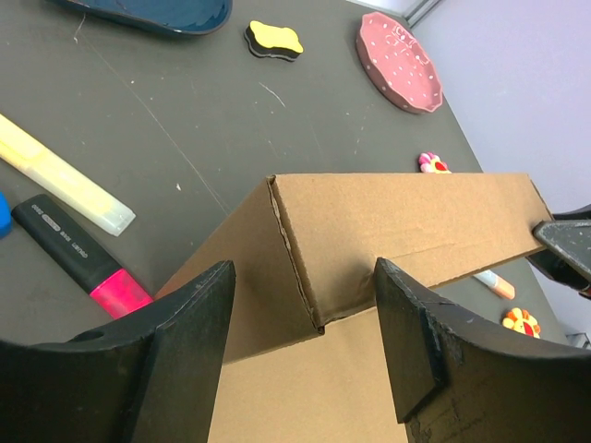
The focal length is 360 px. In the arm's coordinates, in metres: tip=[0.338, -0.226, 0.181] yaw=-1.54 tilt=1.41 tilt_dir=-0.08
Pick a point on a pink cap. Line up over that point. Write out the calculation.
Pink cap: pixel (120, 295)
Where the gripper would land: (302, 268)
Offset right in the picture ≈ -0.049 m
Offset up in the picture ≈ 0.018 m, ignoring height (the point only appears below the landing spot because of the viewpoint)
Picture right, in the arm's axes = (cos(yaw), sin(yaw)) = (cos(-1.54), sin(-1.54)) = (0.031, -1.000)
Picture up, in the arm's axes = (-sin(yaw), cos(yaw)) = (1.000, 0.031)
Move = offset right * picture right + offset up * picture up = -0.049 * (0.031, -1.000) + 0.018 * (1.000, 0.031) = (0.016, 0.050) m
New position = tip + move = (0.338, -0.226) + (0.016, 0.050) = (0.354, -0.176) m
Length of the move = sqrt(0.016^2 + 0.050^2) = 0.052 m
Lined up already (within 0.02 m)? 0.052 >= 0.02, so no
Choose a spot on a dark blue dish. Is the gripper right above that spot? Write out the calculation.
Dark blue dish: pixel (173, 17)
Where the gripper would land: (302, 268)
Offset right in the picture ≈ -0.068 m
Offset up in the picture ≈ 0.300 m
Picture right, in the arm's axes = (cos(yaw), sin(yaw)) = (cos(-1.54), sin(-1.54)) = (0.031, -1.000)
Picture up, in the arm's axes = (-sin(yaw), cos(yaw)) = (1.000, 0.031)
Move = offset right * picture right + offset up * picture up = -0.068 * (0.031, -1.000) + 0.300 * (1.000, 0.031) = (0.298, 0.077) m
New position = tip + move = (0.338, -0.226) + (0.298, 0.077) = (0.636, -0.149) m
Length of the move = sqrt(0.298^2 + 0.077^2) = 0.308 m
Lined up (within 0.02 m)? 0.308 >= 0.02, so no
